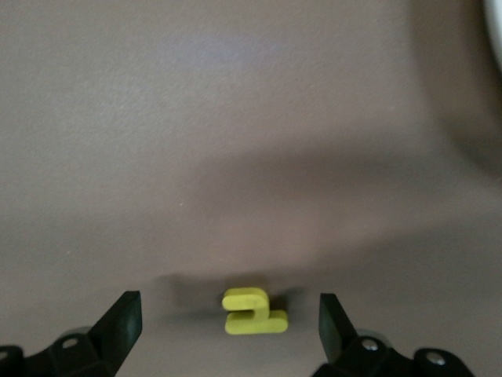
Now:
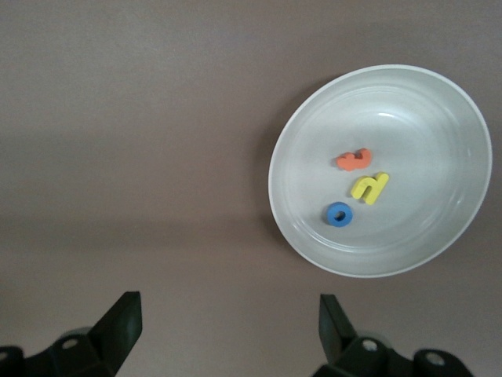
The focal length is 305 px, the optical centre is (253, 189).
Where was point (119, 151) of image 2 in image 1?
[127, 46]
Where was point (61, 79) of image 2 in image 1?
out of view
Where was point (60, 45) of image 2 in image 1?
out of view
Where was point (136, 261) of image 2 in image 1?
[193, 279]
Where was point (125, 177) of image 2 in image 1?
[147, 99]
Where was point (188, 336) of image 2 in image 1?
out of view
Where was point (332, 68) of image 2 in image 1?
out of view
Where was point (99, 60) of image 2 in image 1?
out of view
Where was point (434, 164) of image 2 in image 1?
out of view
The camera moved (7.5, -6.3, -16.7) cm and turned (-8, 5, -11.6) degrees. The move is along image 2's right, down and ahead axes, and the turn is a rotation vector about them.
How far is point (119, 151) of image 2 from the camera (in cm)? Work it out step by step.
Match in image 1: (127, 46)
Lens distortion: small
Without the rotation = (127, 46) rotated by (8, -5, 11.6) degrees = (122, -46)
Disparity in y = -46 − 151 = -197 px
Pixels from centre = -46 − 189 = -235 px
Depth = (focal length × move down − pixels from centre × move ahead) / disparity = (305 × (-6.3) − (-235) × (-16.7)) / (-197) = (-1921.5 − 3924.5) / (-197) = -5846 / (-197) = 29.7 cm
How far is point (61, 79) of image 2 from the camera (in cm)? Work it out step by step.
Match in image 1: out of view, so can't triangulate
Depth ≈ 27.6 cm
